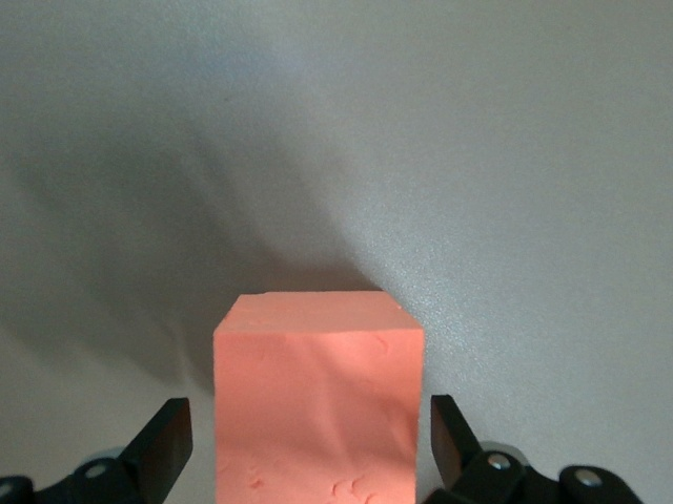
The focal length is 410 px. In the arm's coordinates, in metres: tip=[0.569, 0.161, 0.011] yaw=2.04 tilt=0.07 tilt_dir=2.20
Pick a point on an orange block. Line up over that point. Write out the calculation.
Orange block: pixel (319, 370)
Spot straight below the gripper: (312, 401)
Error right in the picture ≈ 0.002 m
Error up in the picture ≈ 0.032 m
Picture right, in the arm's axes = (cos(yaw), sin(yaw)) = (cos(2.04), sin(2.04)) = (-0.452, 0.892)
Picture up, in the arm's axes = (-sin(yaw), cos(yaw)) = (-0.892, -0.452)
Move = error right × picture right + error up × picture up = 0.002 × (-0.452, 0.892) + 0.032 × (-0.892, -0.452) = (-0.029, -0.013) m
New position = tip + move = (0.569, 0.161) + (-0.029, -0.013) = (0.540, 0.148) m
Distance to move = √((-0.029)² + (-0.013)²) = 0.032 m
Lined up before the move (within 0.02 m)? 0.032 ≥ 0.02, so no
